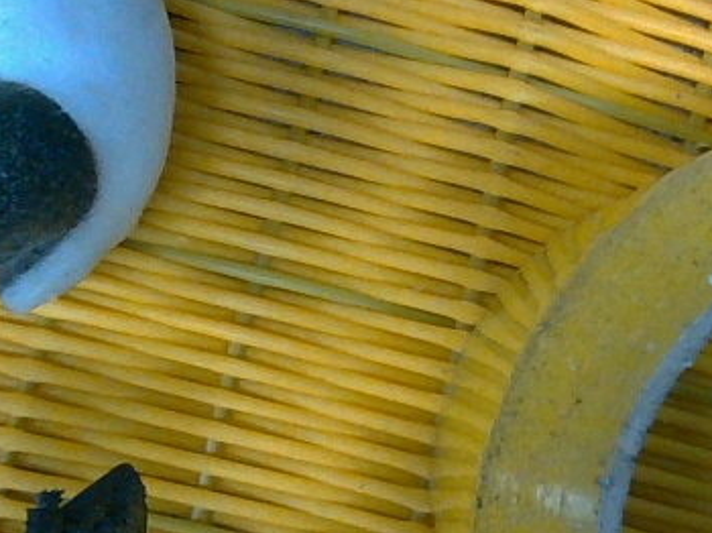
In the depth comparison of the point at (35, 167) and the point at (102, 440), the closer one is the point at (35, 167).
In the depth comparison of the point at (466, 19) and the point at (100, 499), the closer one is the point at (100, 499).
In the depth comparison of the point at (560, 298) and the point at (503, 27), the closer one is the point at (560, 298).
